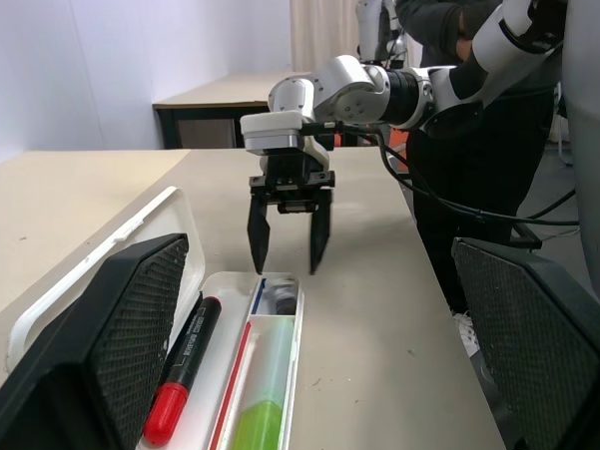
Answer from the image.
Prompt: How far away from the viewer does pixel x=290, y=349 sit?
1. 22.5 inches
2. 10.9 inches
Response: 2

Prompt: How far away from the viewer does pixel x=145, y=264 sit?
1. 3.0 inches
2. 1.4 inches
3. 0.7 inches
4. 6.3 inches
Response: 1

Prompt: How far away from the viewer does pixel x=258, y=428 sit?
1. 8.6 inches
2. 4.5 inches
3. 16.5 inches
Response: 1

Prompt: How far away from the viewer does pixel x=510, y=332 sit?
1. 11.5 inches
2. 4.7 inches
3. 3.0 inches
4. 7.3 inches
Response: 3

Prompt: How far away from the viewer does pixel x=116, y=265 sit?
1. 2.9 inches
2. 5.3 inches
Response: 1

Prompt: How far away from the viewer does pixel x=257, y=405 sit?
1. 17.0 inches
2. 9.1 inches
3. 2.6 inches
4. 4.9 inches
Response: 2

